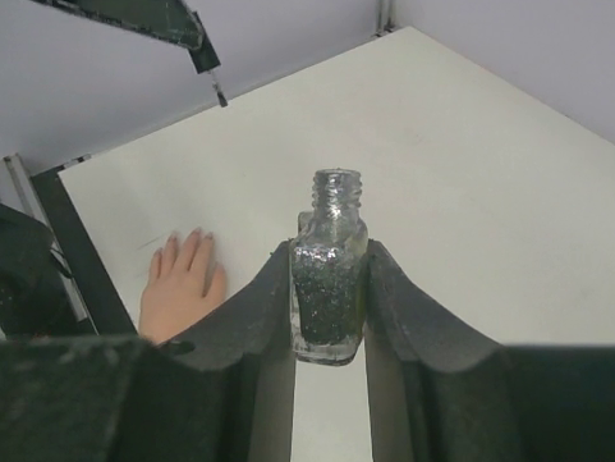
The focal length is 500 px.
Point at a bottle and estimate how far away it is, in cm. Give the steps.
Location: (327, 251)
Edges: (329, 170), (329, 364)
Span in pixels = 364 − 170 = 194 px
Real span ≈ 4.7 cm
Distance = focal length × real span ÷ span in pixels = 500 × 4.7 ÷ 194 = 12.1 cm
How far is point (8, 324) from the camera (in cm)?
51.6
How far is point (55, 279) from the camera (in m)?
0.574
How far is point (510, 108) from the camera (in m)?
0.823
